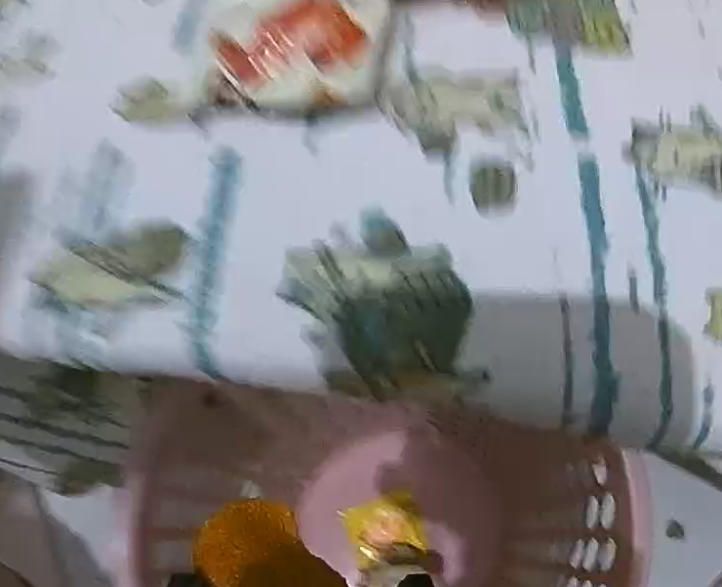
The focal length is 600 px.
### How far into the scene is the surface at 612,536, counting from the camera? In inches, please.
10 inches

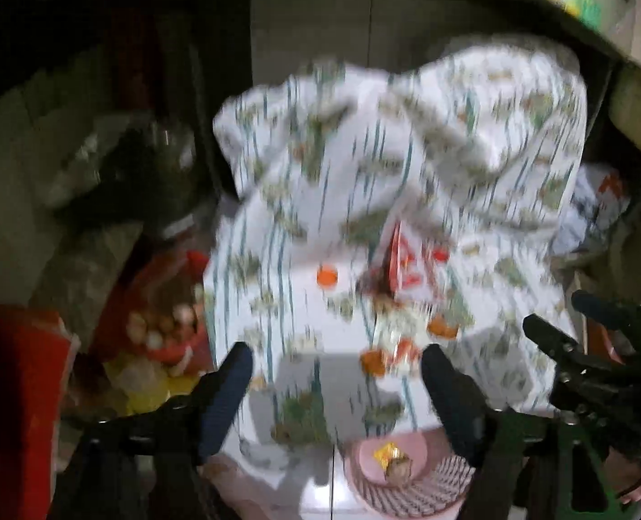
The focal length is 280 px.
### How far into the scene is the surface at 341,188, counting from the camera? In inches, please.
12 inches

